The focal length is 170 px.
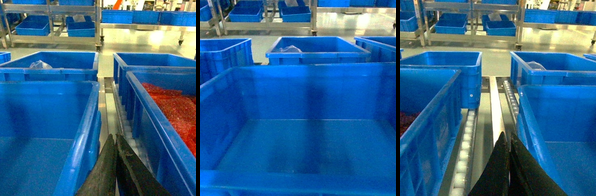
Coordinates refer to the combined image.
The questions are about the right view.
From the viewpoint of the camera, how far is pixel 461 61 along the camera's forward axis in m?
0.934

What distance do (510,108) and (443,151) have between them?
0.371m

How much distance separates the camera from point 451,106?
40.0 cm

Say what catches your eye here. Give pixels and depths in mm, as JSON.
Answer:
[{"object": "roller conveyor", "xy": [465, 139], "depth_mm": 459}]

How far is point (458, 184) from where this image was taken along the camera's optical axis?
341 millimetres

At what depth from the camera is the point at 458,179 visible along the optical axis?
0.349 metres

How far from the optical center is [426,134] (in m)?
0.240

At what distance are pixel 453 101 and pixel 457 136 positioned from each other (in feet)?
0.447

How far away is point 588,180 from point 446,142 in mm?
324

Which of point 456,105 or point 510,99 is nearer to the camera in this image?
point 456,105

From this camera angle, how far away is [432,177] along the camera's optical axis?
0.276 metres

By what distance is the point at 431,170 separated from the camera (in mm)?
276

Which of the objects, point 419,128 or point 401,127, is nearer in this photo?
point 419,128

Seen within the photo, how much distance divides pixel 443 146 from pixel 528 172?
12.55 inches

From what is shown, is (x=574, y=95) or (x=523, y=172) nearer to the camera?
(x=523, y=172)

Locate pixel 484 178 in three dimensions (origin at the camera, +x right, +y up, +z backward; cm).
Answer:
(-0.5, -3.3, -6.6)

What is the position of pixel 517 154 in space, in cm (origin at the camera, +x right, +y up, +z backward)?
(0.9, -2.7, -7.8)

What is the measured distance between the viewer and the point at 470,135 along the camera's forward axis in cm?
48.3
